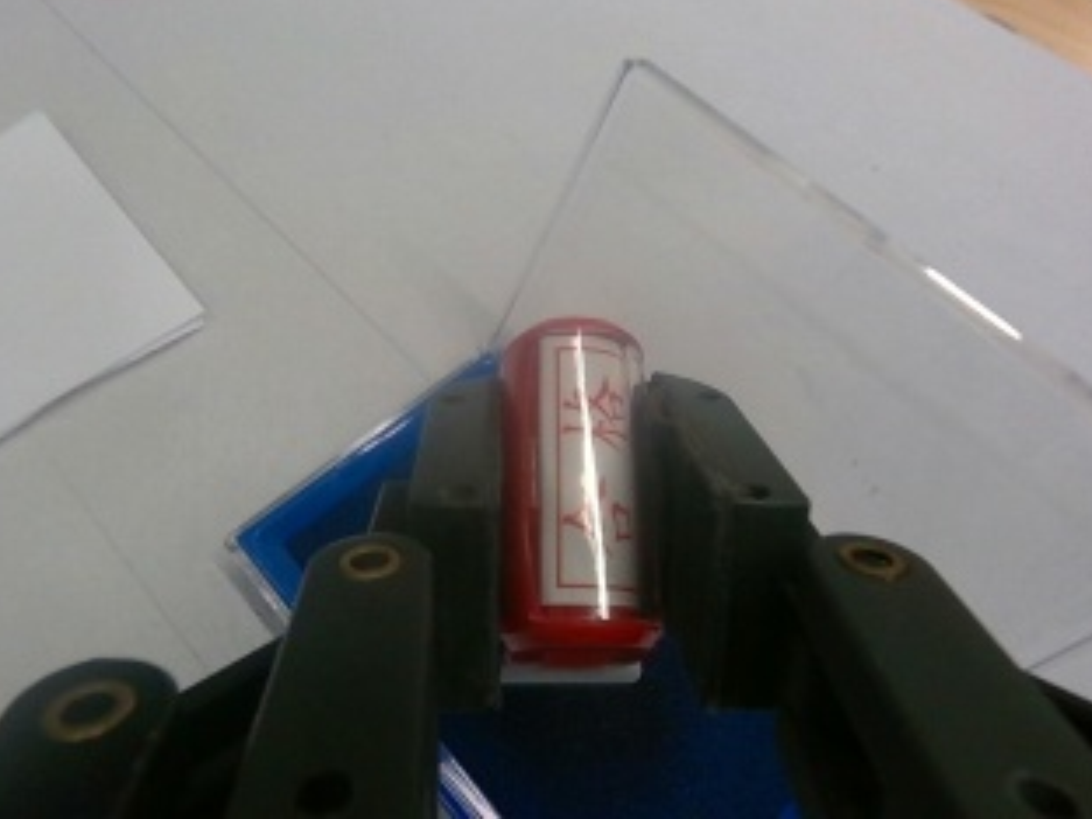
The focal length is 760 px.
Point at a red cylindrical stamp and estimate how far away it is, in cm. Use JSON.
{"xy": [575, 624], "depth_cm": 8.5}
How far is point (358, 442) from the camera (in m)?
0.21
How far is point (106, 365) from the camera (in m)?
0.21
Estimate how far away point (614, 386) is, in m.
0.10
